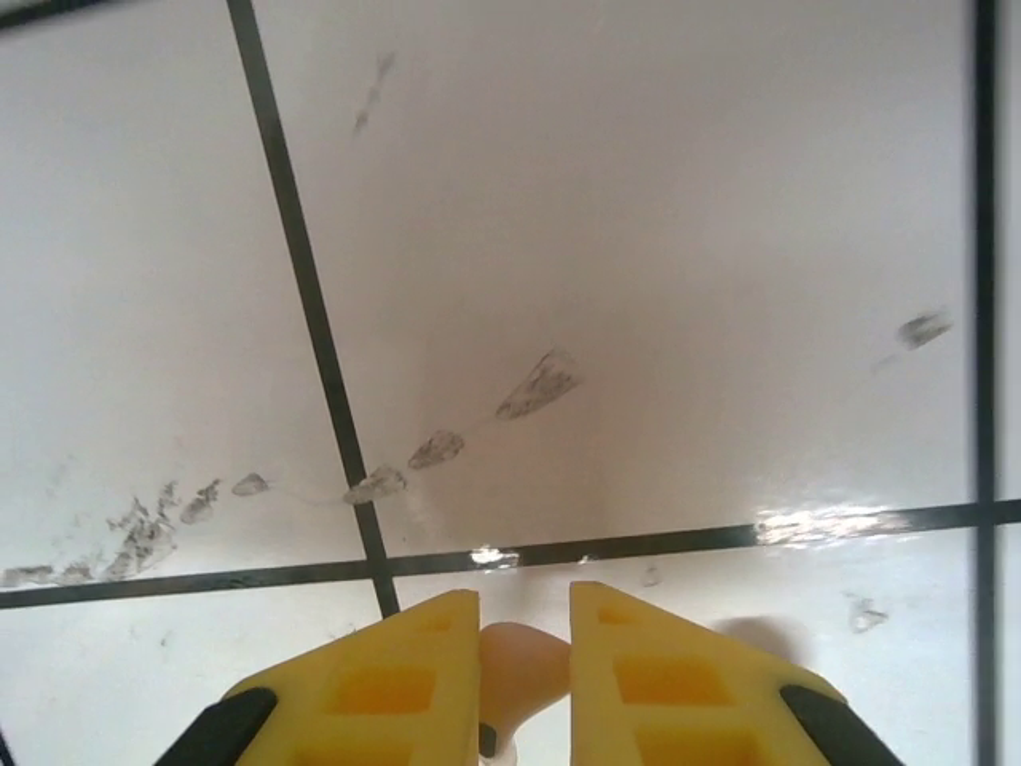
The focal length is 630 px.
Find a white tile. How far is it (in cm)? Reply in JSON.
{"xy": [704, 198], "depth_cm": 9.1}
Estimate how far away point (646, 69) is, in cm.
8.8
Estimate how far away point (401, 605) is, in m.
0.12
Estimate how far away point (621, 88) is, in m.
0.09
